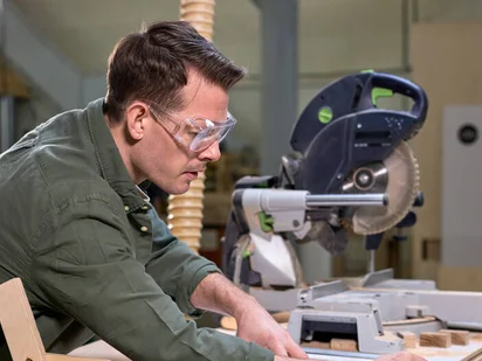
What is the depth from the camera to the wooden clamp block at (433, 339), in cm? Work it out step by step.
Opposite edges: (419, 339), (451, 339)
Real span across the view ~ 7.7 cm
Span in pixels = 451 - 419 = 32 px
Focal length ~ 830 px
Distance from the camera = focal length * real span / span in pixels = 830 * 7.7 / 32 = 199.7 cm
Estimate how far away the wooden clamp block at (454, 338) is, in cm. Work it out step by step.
Opposite edges: (438, 331), (469, 334)
Real span across the view ~ 7.7 cm
Span in pixels = sqrt((469 - 438)**2 + (334 - 331)**2) = 31 px
Distance from the camera = focal length * real span / span in pixels = 830 * 7.7 / 31 = 206.2 cm
